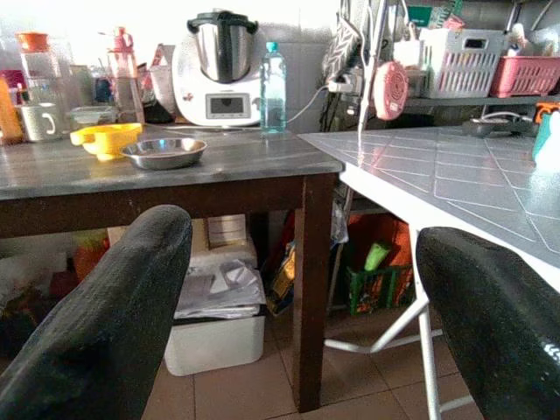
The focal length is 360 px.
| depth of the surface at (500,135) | 95.9 centimeters. |
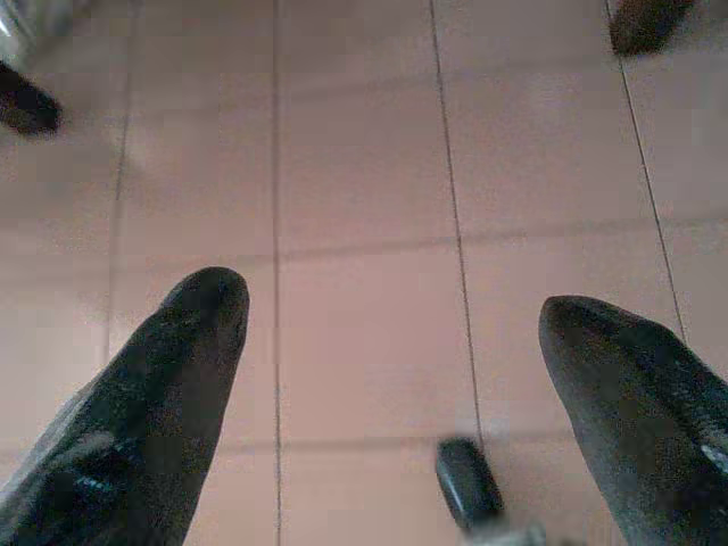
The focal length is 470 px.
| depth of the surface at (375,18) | 85.6 centimeters. |
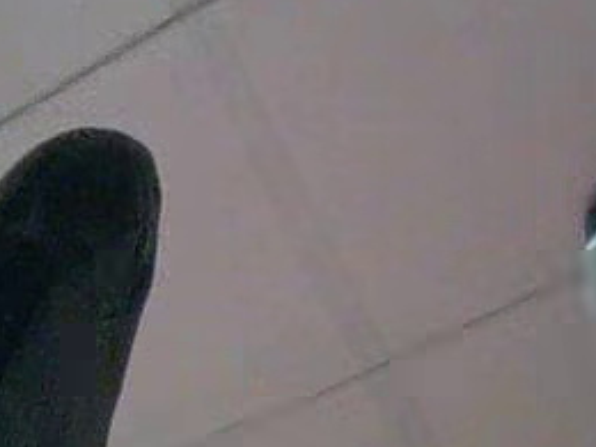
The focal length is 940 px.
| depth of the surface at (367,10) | 65.0 centimeters. |
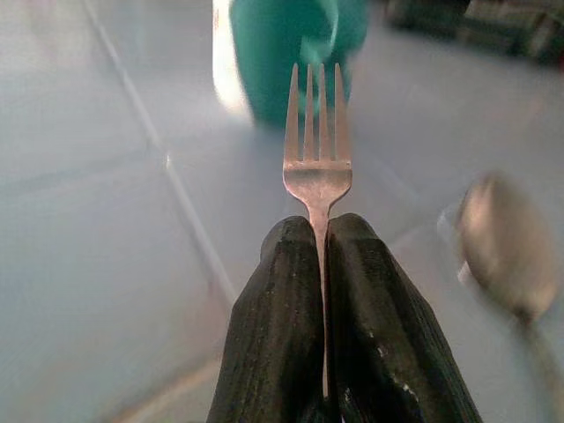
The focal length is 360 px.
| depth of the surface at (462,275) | 15.1 centimeters. |
